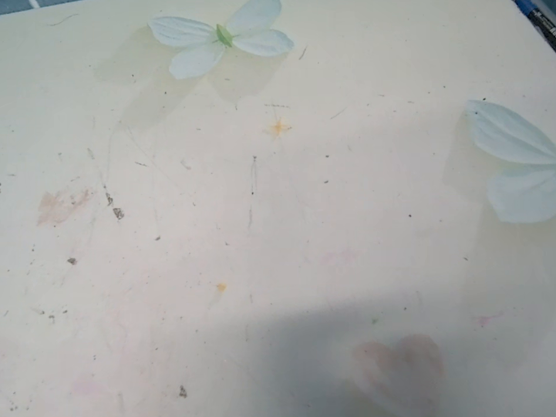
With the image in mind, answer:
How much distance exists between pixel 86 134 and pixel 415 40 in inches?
9.17

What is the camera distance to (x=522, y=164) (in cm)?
21.5

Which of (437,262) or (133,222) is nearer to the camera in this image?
(437,262)

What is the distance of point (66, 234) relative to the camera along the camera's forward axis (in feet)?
0.709

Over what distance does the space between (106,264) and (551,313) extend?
209 mm

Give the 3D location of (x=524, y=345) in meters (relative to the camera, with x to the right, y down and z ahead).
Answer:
(0.102, 0.053, 0.160)

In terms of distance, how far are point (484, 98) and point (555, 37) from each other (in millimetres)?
152

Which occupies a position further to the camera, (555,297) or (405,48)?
(405,48)

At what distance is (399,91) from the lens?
0.257 m

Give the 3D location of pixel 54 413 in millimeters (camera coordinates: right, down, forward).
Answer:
(-93, 80, 162)

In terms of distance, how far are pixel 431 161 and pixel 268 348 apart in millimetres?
132

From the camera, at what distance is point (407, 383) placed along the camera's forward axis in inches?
6.11

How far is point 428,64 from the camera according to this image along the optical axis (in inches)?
10.67

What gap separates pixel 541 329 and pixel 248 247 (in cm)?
13.5

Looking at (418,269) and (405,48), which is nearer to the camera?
(418,269)

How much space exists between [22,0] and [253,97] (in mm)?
264

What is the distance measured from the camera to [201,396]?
160mm

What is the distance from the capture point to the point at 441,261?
18.6 centimetres

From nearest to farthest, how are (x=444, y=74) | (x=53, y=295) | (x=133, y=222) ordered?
(x=53, y=295)
(x=133, y=222)
(x=444, y=74)

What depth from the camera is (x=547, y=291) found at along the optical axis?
173mm

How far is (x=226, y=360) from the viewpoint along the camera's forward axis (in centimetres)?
16.8

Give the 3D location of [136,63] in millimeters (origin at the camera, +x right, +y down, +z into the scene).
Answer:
(-105, -100, 305)

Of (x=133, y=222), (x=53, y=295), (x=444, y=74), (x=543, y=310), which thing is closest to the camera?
(x=543, y=310)
